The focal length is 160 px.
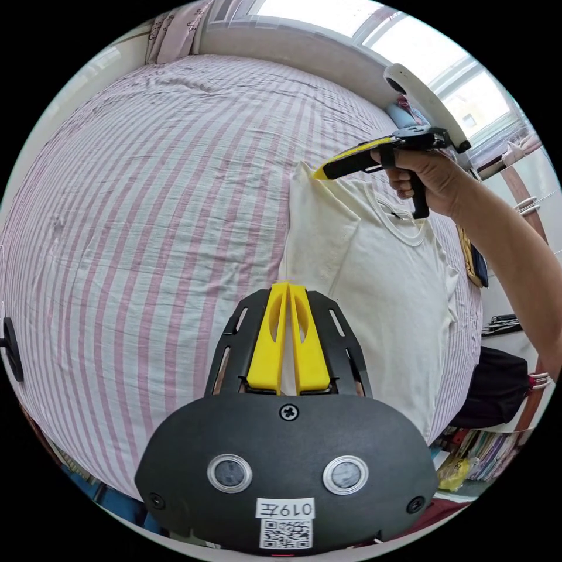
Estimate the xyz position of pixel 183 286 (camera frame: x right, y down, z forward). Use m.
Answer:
(-0.127, 0.002, 0.188)

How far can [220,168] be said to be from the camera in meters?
0.231

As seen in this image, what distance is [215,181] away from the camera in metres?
0.224

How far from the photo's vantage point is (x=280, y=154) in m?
0.275

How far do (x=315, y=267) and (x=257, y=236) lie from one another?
0.098 meters

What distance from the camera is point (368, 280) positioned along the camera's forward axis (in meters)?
0.273

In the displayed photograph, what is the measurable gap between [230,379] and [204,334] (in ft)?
0.475

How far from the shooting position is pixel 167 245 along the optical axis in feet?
0.616

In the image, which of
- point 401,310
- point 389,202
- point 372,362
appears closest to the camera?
point 372,362

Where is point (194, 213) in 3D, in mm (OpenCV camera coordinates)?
(-129, -102, 206)

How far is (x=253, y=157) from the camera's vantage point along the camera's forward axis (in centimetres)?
25.4

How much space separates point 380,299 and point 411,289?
0.120 meters

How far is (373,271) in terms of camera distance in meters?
0.280

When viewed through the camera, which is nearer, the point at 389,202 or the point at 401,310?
the point at 401,310

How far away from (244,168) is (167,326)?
0.275 m

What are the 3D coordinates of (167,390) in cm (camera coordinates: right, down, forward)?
(-14.8, 13.5, 15.3)

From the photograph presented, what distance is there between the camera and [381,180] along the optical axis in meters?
0.366

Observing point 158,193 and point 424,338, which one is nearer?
point 158,193

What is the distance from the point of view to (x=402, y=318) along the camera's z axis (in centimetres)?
28.2

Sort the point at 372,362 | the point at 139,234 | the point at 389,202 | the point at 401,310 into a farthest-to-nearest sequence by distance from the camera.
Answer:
1. the point at 389,202
2. the point at 401,310
3. the point at 372,362
4. the point at 139,234

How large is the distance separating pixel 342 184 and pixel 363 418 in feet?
1.221

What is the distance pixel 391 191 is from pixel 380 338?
1.328 ft
